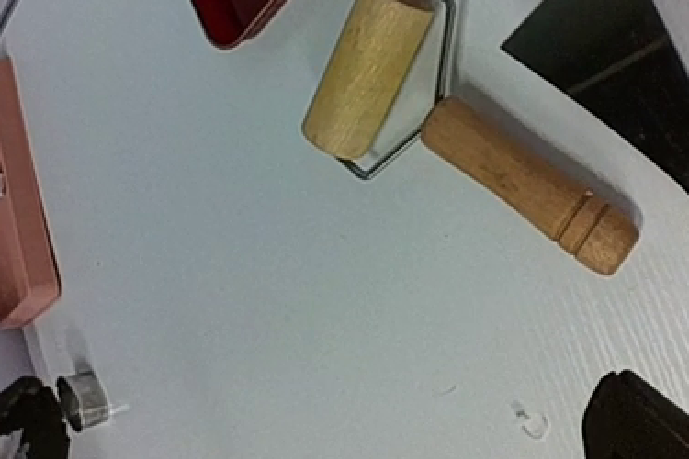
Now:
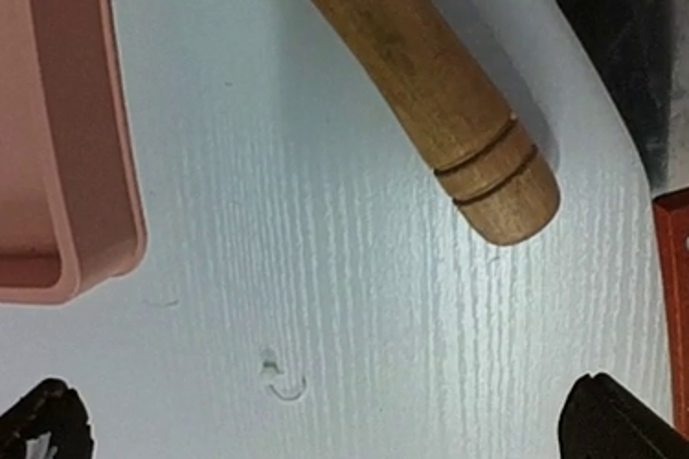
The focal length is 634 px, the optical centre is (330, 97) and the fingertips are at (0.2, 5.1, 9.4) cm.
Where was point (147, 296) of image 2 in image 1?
[435, 390]
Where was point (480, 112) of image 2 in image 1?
[562, 198]
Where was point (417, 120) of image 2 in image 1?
[531, 214]
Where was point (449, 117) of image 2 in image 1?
[544, 206]
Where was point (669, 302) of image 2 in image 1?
out of view
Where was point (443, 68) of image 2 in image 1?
[533, 181]
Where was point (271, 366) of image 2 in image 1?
[521, 414]
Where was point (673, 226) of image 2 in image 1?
out of view
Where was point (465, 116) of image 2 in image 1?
[554, 203]
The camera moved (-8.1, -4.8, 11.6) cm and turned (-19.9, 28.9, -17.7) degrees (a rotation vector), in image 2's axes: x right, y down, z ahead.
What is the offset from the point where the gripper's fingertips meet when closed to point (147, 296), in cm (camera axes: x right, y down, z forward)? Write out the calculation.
Match in image 1: (435, 390)
Lens distortion: too large to triangulate
Depth ≈ 23.7 cm
Right of the camera ≈ -7.3 cm
Down from the camera ≈ 7.9 cm
Offset = (right, down, depth) - fingertips = (-7.3, 7.9, 23.7) - (0.2, 5.1, 9.4) = (-7.5, 2.8, 14.3) cm
Would closing now pinch that exact spot? no
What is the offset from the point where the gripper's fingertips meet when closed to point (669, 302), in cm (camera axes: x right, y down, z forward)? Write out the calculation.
Match in image 1: out of view, so can't triangulate
Depth ≈ 17.3 cm
Right of the camera ≈ 10.7 cm
Down from the camera ≈ 6.4 cm
Offset = (right, down, depth) - fingertips = (10.7, 6.4, 17.3) - (0.2, 5.1, 9.4) = (10.5, 1.3, 7.9) cm
Would closing now pinch that exact spot? no
